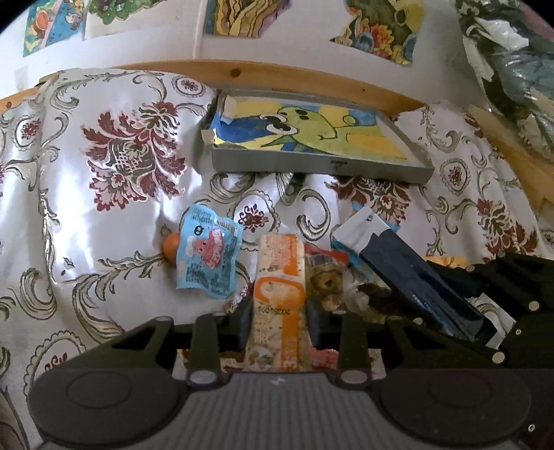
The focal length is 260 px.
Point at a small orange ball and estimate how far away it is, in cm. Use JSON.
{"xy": [170, 247], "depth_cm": 23.2}
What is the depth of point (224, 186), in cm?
32.4
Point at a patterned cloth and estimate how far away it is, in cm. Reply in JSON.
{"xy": [104, 207], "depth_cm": 22.5}
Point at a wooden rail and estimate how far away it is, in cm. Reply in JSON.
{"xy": [242, 74], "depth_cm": 43.7}
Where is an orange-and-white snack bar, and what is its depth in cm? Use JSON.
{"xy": [279, 277], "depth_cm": 16.2}
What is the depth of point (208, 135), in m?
0.283
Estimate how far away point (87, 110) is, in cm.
23.9
